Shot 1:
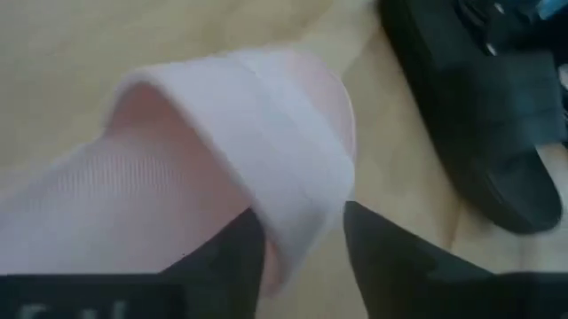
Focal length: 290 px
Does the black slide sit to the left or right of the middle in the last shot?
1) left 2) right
2

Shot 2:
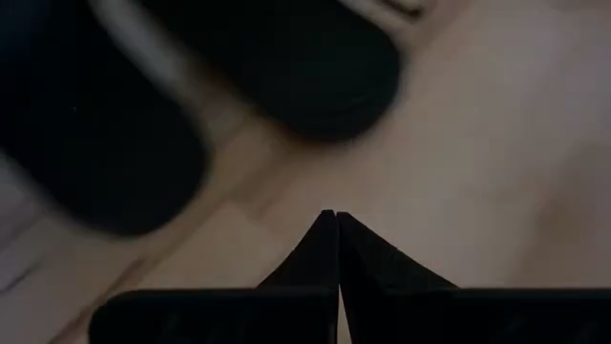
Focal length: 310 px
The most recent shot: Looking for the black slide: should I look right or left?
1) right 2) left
2

